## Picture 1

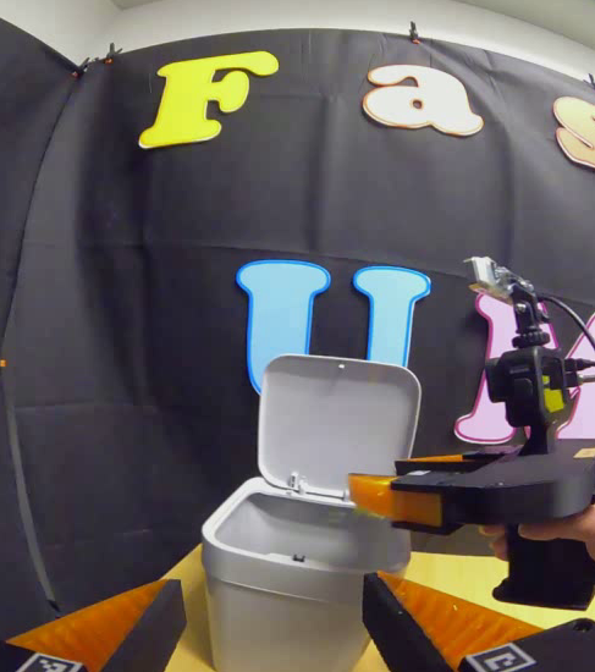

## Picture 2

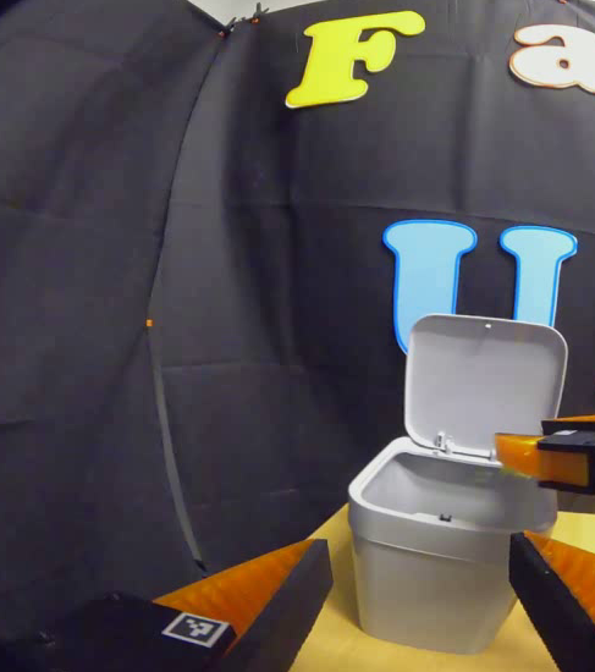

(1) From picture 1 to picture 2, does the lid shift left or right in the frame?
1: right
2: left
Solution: 1: right
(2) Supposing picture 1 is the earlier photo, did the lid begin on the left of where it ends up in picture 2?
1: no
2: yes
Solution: 2: yes
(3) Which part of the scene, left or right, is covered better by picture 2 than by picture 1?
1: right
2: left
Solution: 2: left
